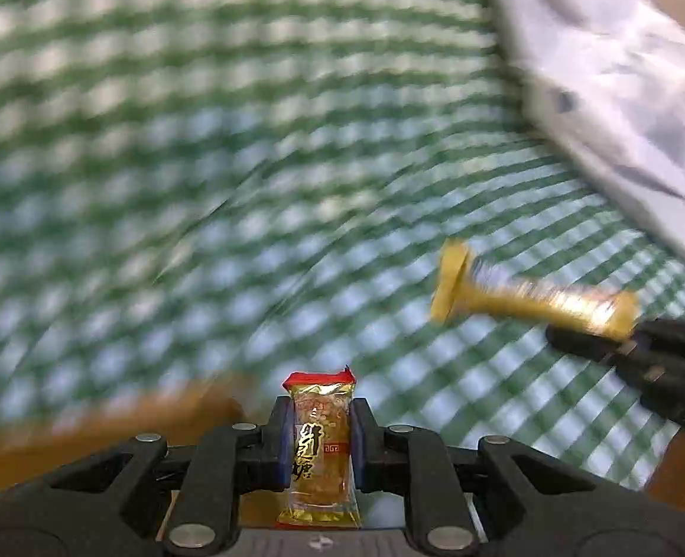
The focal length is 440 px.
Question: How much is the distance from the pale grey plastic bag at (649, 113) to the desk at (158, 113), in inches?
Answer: 40 inches

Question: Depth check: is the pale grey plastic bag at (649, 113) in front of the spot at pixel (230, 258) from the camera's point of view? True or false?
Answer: False

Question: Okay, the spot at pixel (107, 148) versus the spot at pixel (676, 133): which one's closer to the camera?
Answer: The spot at pixel (107, 148)

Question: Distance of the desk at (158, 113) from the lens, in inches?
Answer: 18 inches

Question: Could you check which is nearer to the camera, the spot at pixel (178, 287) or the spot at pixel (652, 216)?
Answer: The spot at pixel (178, 287)

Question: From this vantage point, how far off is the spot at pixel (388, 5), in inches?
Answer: 23 inches

